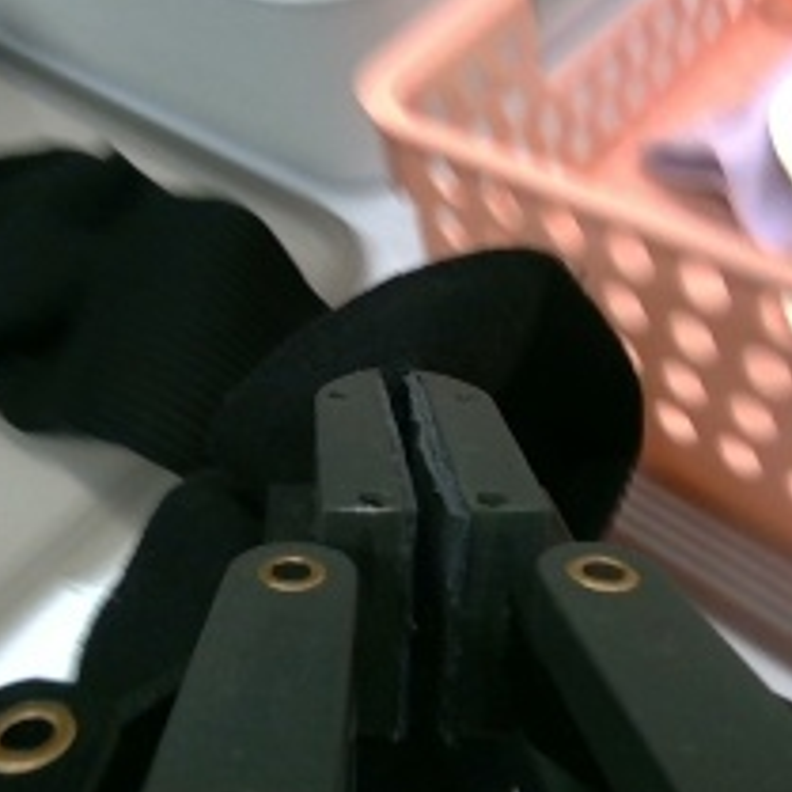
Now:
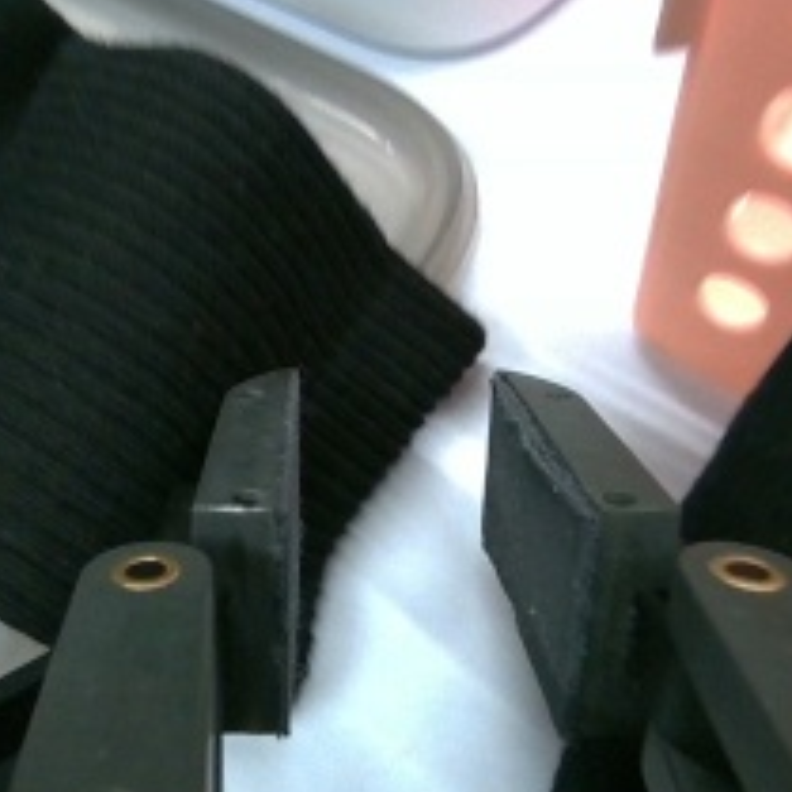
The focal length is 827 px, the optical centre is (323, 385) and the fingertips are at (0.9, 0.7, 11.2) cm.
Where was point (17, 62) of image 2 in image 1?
[120, 198]
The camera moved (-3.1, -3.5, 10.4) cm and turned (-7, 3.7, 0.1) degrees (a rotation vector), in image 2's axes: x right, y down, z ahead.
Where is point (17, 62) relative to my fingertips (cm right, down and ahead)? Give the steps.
Match in image 1: (120, 198)
Lens distortion: small, but the shift is too small to rely on once the turn is undone
Depth ≈ 13.3 cm
Right of the camera = (x − centre x) × depth ÷ focal length = (17 − 323) × 13.3 ÷ 827 = -4.9 cm
Down from the camera = (y − centre y) × depth ÷ focal length = (62 − 385) × 13.3 ÷ 827 = -5.2 cm
From the fingertips = (right, down, depth) − fingertips = (-4.9, -5.2, 13.3) − (0.9, 0.7, 11.2) = (-5.8, -5.9, 2.1) cm
If I closed now, would that point be between the fingertips? no
